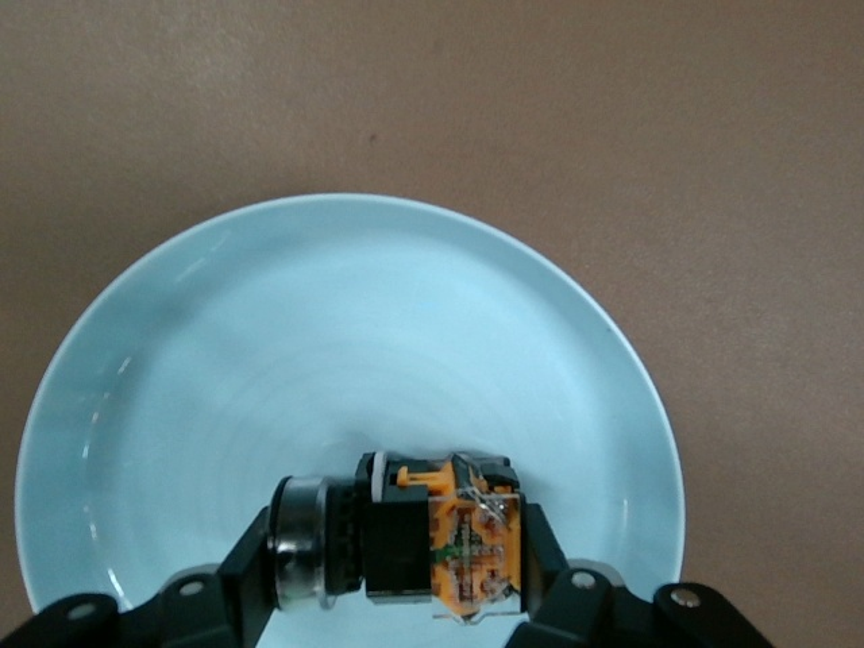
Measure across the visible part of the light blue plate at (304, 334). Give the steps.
Physical span ≈ 17.4 cm
Edges: (34, 404), (655, 392)
Span in pixels = √((655 − 34)² + (404 − 392)²) = 621 px
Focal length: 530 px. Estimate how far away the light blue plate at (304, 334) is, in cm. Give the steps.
Depth = focal length × physical span / span in pixels = 530 × 17.4 / 621 = 14.9 cm
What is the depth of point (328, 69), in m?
0.150
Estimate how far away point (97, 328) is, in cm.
14.6
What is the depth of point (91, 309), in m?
0.143
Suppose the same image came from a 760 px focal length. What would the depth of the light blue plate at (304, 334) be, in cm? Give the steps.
Depth = focal length × physical span / span in pixels = 760 × 17.4 / 621 = 21.3 cm
